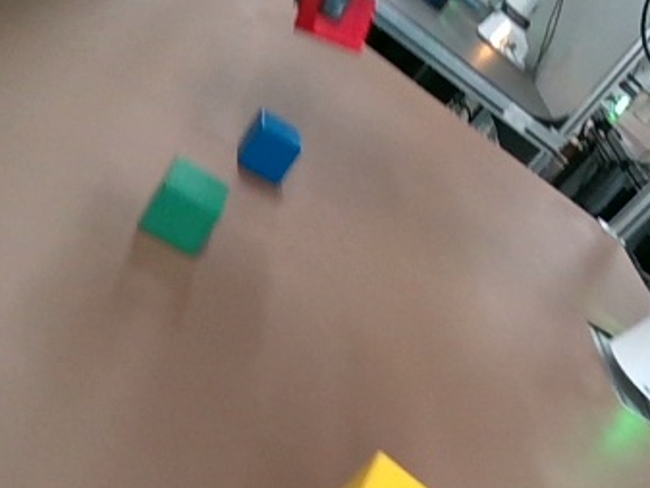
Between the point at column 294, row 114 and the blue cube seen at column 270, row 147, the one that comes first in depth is the blue cube seen at column 270, row 147.
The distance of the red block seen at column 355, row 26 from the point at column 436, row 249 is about 31.8 cm.
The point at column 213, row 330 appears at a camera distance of 56.6 cm.
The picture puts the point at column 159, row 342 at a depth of 52.2 cm.
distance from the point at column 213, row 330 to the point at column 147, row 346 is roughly 6.3 cm
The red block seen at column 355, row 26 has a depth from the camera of 75.3 cm.
